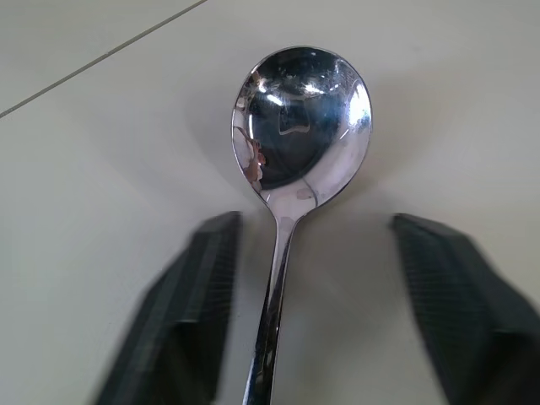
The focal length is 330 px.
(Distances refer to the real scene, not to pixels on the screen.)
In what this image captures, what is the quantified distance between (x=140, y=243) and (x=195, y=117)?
1.93 inches

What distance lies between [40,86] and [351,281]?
0.451 feet

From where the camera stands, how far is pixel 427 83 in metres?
0.12

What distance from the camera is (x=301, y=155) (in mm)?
101

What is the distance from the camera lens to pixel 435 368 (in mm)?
69

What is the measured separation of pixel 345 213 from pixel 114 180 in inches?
3.02

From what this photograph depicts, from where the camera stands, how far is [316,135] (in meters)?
0.10

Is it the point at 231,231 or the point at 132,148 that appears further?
the point at 132,148

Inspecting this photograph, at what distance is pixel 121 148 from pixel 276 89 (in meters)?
0.06

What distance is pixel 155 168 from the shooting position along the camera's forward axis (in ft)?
0.37

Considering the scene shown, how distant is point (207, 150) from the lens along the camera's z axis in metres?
0.12

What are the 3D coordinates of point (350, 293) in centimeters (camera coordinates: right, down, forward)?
(2.3, 2.5, 9.0)

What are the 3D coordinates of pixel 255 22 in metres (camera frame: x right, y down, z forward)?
(-0.005, -0.076, 0.139)

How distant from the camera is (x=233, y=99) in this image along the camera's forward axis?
12.4 centimetres

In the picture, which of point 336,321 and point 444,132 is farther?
point 444,132

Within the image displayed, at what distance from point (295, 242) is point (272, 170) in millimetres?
23

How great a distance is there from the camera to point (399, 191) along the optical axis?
0.348 feet

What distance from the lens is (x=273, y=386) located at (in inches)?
3.13

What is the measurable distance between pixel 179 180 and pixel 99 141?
0.113 feet

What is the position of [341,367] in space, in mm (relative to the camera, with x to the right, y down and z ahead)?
(18, 40, 80)
